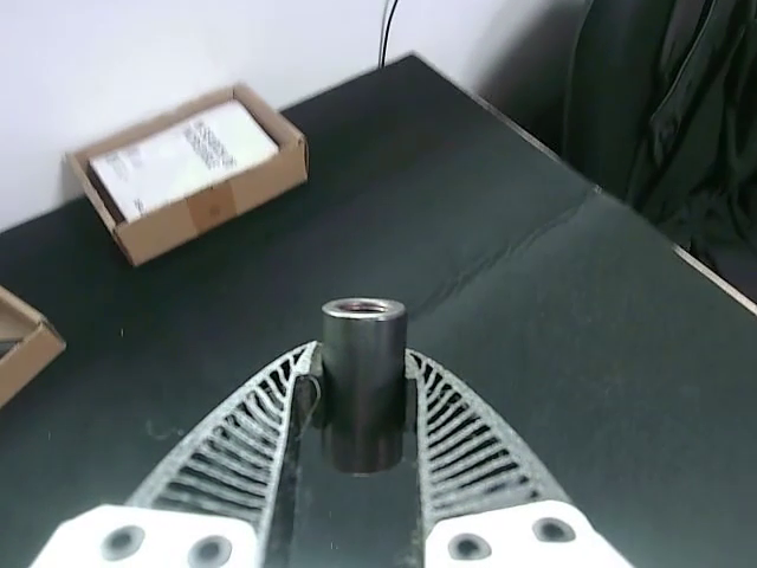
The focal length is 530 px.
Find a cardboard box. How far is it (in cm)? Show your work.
Pixel: (167, 227)
Opposite edges: (97, 212), (287, 120)
Size in pixels = sqrt((287 - 97)^2 + (212 - 120)^2) = 211 px
True size: about 18.9 cm
Depth = focal length * true size / size in pixels = 530 * 18.9 / 211 = 47.5 cm
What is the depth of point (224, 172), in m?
0.50
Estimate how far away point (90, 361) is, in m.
0.42
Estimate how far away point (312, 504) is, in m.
0.37
